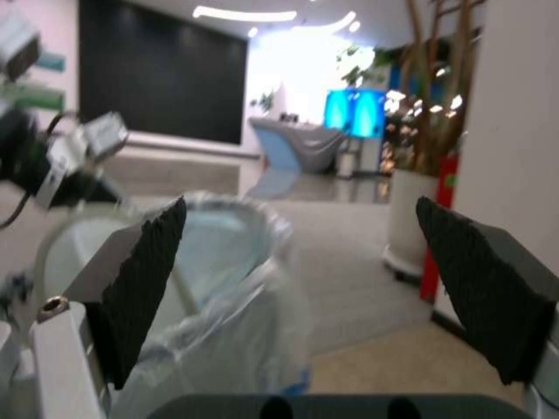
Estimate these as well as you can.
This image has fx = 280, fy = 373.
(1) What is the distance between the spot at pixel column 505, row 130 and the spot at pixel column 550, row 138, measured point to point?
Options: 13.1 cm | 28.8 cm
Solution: 13.1 cm
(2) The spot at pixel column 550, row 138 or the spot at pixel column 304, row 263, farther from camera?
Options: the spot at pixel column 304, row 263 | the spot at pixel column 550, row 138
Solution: the spot at pixel column 304, row 263
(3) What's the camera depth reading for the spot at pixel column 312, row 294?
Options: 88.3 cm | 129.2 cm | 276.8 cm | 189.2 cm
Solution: 129.2 cm
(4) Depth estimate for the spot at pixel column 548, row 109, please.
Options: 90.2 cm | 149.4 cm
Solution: 90.2 cm
